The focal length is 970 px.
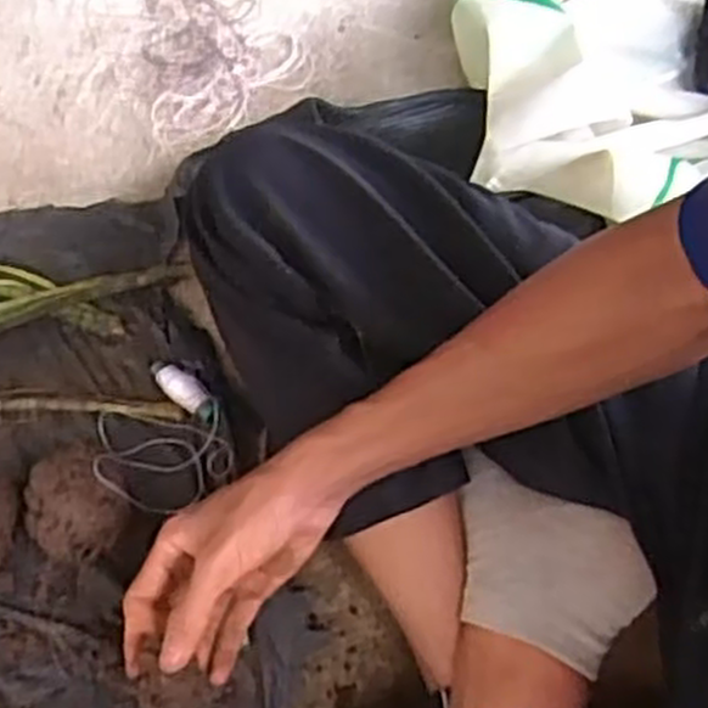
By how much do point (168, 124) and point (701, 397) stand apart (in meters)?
0.481

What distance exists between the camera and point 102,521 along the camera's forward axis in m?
0.638

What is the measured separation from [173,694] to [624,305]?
0.304 metres

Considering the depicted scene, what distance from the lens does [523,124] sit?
0.638 m

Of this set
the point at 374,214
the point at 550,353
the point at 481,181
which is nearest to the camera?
the point at 550,353

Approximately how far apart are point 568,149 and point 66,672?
18.02 inches

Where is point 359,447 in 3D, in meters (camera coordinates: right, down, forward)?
(0.004, 0.049, 0.530)

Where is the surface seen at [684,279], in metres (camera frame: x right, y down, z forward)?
(0.157, -0.035, 0.451)

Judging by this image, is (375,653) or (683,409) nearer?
(683,409)

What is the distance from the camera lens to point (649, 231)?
46.4 cm

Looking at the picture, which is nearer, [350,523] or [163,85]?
[350,523]

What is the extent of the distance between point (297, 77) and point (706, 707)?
0.557 m

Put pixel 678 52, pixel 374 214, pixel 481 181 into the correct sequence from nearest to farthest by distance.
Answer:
pixel 374 214 → pixel 481 181 → pixel 678 52

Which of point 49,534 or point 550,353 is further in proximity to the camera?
point 49,534

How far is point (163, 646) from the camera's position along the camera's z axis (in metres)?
0.529

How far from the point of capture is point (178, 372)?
2.259ft

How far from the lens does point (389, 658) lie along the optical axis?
62.0 cm

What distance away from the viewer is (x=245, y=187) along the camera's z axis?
1.892ft

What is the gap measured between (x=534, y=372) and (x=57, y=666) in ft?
1.162

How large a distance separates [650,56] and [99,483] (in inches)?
21.28

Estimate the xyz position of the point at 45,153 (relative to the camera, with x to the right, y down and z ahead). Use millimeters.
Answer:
(-247, -162, 793)

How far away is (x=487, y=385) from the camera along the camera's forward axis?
50.2 cm

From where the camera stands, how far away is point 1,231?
0.757m
